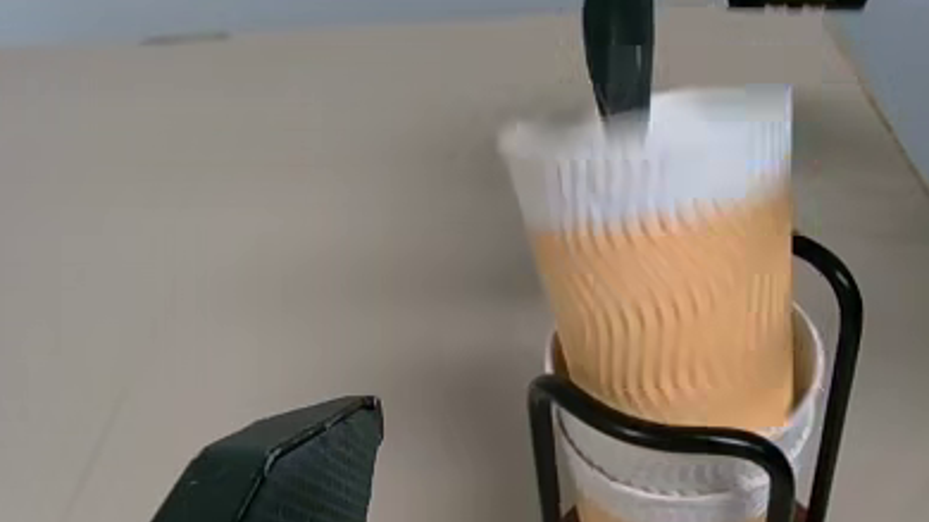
Tell me the width of the tan paper cup at (x=658, y=218) in the real world.
(A) 0.06 m
(B) 0.11 m
(C) 0.21 m
(D) 0.03 m
Answer:
A
